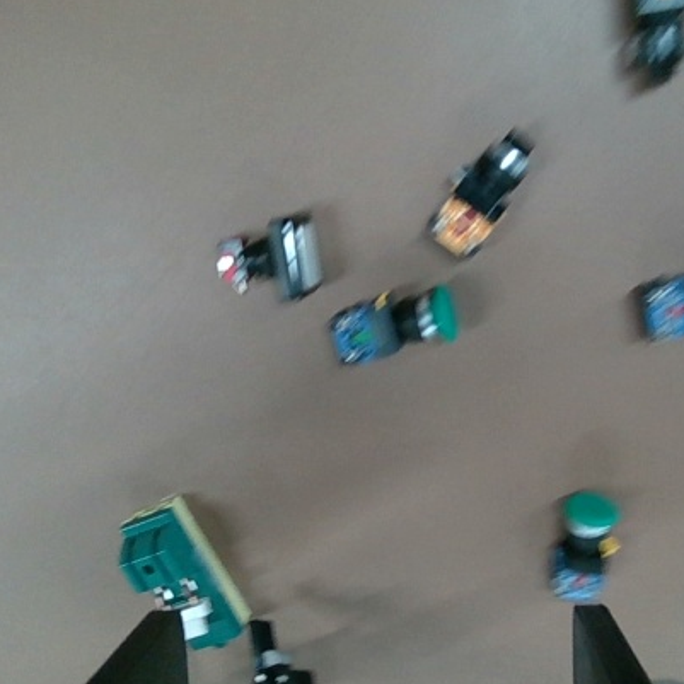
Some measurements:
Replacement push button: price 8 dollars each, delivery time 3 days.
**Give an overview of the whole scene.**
Several small electrical-looking parts, some resembling push-button switches, are scattered over a plain greyish-brown surface. Some have green round caps and blue bases, one has an orange base, and a larger green part with a pale yellowish edge lies at the lower left. Two dark gripper fingers show at the bottom edge, and the picture is a little blurry.

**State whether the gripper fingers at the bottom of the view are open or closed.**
Open, spread apart

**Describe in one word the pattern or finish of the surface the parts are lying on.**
Plain

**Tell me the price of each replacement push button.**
Each replacement push button costs 8 dollars.

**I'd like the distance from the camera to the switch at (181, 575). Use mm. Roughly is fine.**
It's roughly 482 mm from the lens.

